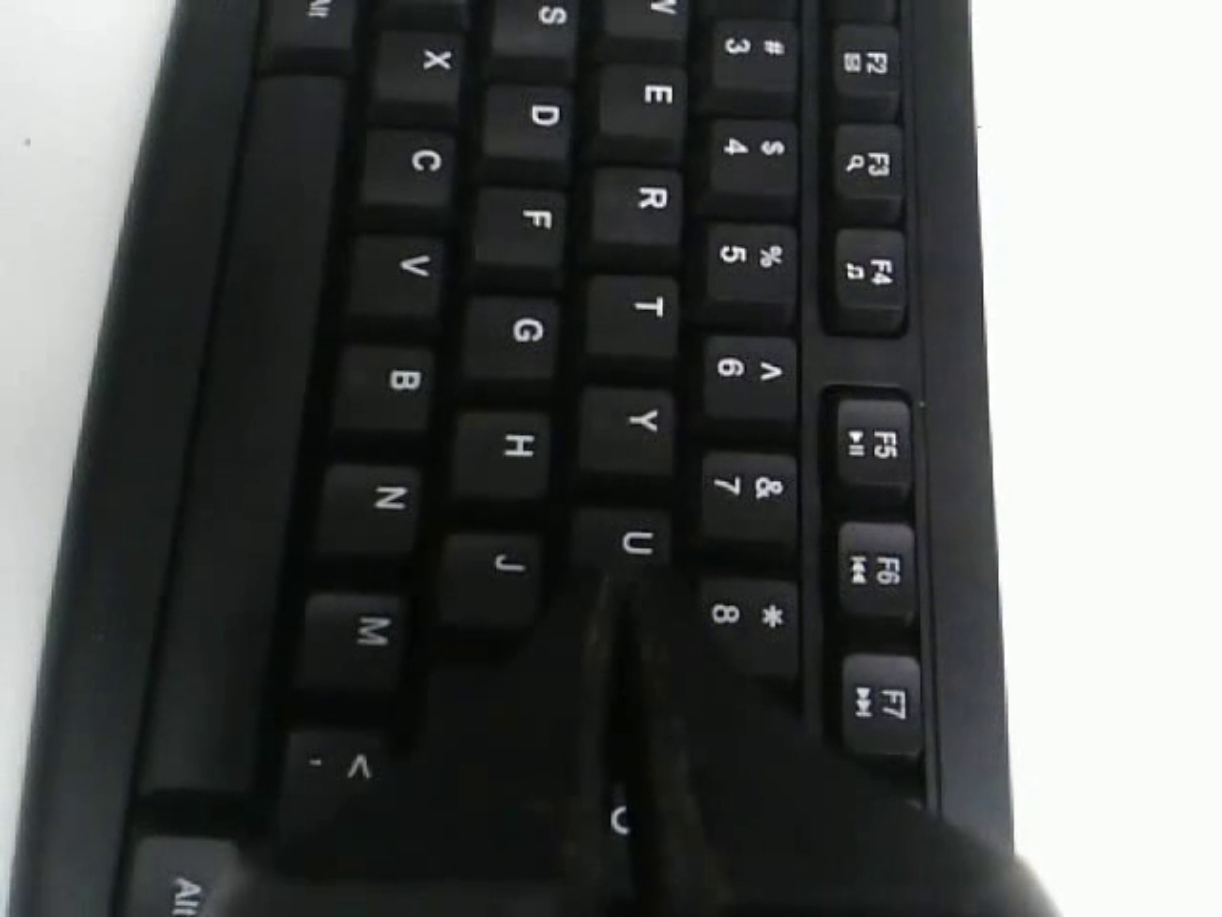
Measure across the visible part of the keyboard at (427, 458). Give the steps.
Actual size ≈ 14.1 cm
Opposite edges: (79, 458), (988, 458)
Apparent size = 988 - 79 = 909 px
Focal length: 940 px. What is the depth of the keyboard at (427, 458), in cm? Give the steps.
Distance = focal length · actual size / apparent size = 940 · 14.1 / 909 = 14.6 cm
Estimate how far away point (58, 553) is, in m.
0.155
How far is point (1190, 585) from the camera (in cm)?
16.0
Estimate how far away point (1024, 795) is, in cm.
14.9
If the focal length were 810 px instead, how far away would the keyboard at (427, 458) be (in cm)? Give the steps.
Distance = focal length · actual size / apparent size = 810 · 14.1 / 909 = 12.6 cm
